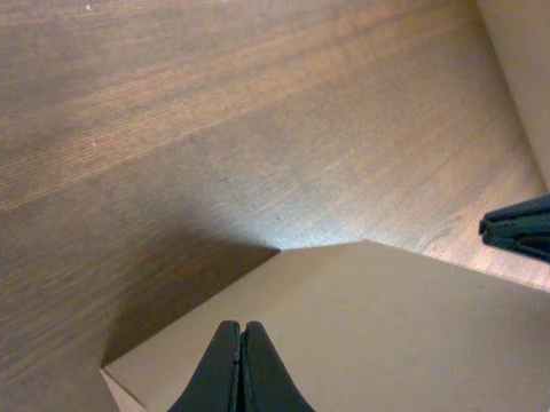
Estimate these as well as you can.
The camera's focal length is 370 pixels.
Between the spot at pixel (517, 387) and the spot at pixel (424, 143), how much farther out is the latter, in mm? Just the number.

427

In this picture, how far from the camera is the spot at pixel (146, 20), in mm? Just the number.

323

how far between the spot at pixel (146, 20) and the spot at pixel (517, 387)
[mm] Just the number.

359

